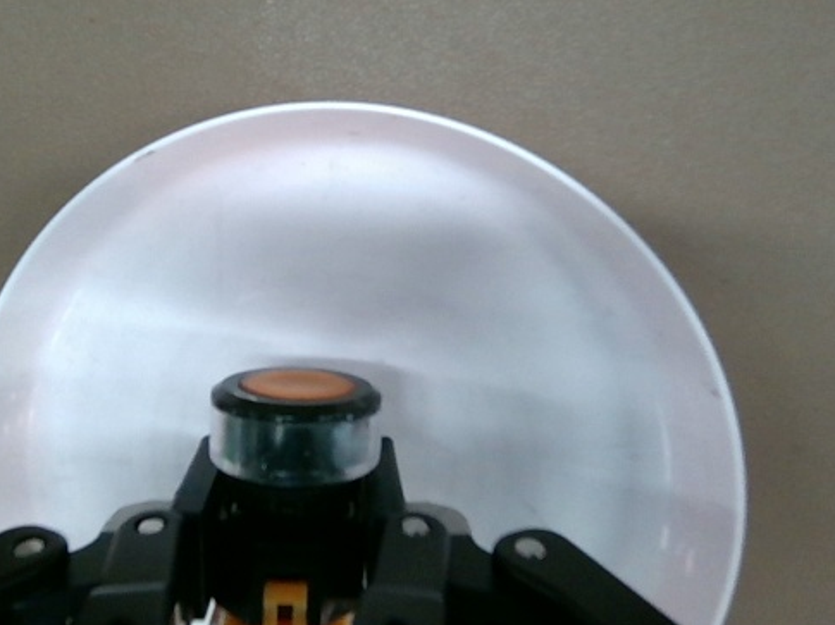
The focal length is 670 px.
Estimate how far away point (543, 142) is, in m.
0.16
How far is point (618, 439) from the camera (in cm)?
15.7
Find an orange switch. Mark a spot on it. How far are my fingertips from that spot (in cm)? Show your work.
Where the fingertips would meet: pixel (301, 479), depth ≈ 16.4 cm
Orange switch: pixel (295, 424), depth ≈ 12.9 cm
Ahead = object depth - fingertip depth = 12.9 - 16.4 = -3.5 cm
Right of the fingertips ≈ 0.1 cm
Down from the fingertips ≈ -2.3 cm
Distance = √(ahead² + right² + down²) = √((-3.5)² + 0.1² + (-2.3)²) = 4.2 cm
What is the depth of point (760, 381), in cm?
16.2
